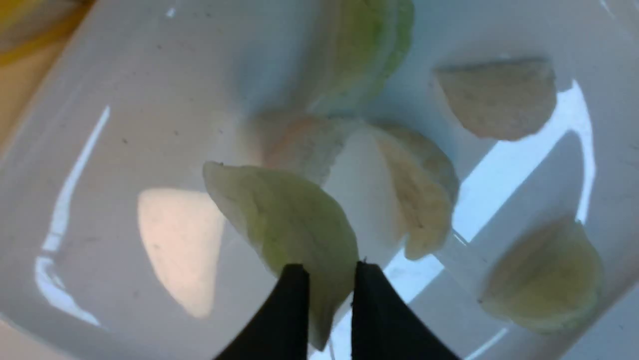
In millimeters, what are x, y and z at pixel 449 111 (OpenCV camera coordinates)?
(51, -29, 179)

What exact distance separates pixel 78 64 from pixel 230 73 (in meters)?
0.05

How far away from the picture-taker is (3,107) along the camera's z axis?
0.15m

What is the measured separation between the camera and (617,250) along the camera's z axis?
222 mm

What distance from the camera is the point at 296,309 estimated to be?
9.1 centimetres

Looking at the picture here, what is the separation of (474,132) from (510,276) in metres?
0.07

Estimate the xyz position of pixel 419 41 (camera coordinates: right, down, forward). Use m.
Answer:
(0.037, -0.054, 0.170)

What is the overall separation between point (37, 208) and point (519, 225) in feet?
0.63

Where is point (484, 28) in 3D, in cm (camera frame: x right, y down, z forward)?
(6.2, -6.0, 17.4)

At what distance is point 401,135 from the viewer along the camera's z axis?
169mm

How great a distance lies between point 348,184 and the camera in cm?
18.0

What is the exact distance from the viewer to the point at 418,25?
0.17 metres

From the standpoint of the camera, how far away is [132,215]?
0.538 feet

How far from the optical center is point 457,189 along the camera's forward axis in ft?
0.59

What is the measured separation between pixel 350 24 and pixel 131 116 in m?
0.08

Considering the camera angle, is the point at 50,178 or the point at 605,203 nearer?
the point at 50,178

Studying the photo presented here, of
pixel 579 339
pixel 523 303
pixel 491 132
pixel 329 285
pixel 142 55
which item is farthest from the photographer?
pixel 579 339

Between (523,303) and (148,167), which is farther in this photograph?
(523,303)

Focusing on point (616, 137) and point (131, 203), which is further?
point (616, 137)

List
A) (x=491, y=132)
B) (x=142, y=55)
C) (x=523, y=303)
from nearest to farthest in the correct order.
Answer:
(x=142, y=55), (x=491, y=132), (x=523, y=303)

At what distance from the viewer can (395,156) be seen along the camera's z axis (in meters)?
0.17

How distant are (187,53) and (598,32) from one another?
161 millimetres

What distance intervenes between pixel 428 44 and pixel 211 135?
3.45 inches
